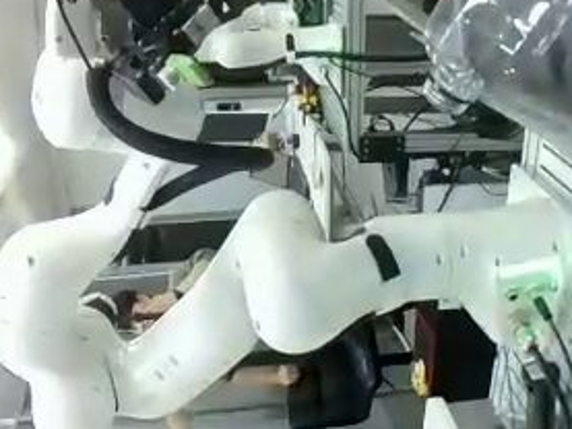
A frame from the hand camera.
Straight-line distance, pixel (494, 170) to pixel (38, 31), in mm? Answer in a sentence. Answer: From pixel (494, 170) to pixel (38, 31) it is 4277mm.
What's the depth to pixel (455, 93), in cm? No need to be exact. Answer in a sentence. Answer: Relative to the camera, pixel (455, 93) sits at a depth of 52cm.
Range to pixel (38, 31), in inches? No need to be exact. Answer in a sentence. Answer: Along the camera's viewing axis, pixel (38, 31) is 221in out.
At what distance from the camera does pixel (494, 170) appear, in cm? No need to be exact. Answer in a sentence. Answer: Pixel (494, 170) sits 259cm from the camera.
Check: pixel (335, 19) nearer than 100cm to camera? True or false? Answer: false
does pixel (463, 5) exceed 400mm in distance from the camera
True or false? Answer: true
